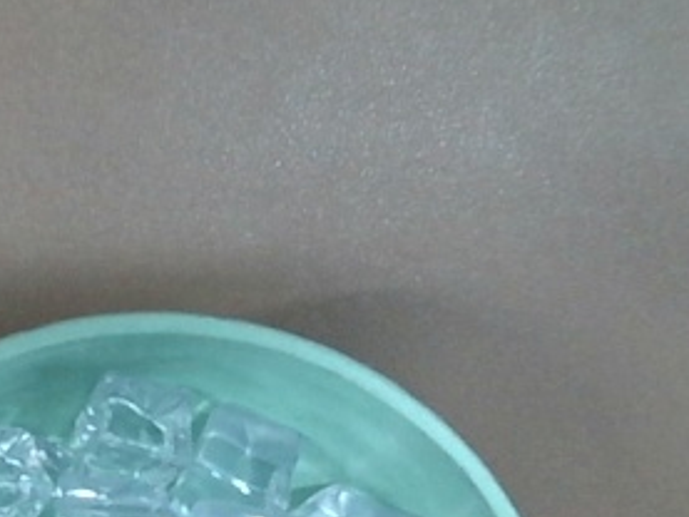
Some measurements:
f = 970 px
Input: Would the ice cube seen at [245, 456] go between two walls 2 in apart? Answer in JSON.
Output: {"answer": true}
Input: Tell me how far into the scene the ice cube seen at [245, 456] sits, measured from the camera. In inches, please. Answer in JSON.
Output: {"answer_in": 7.1}
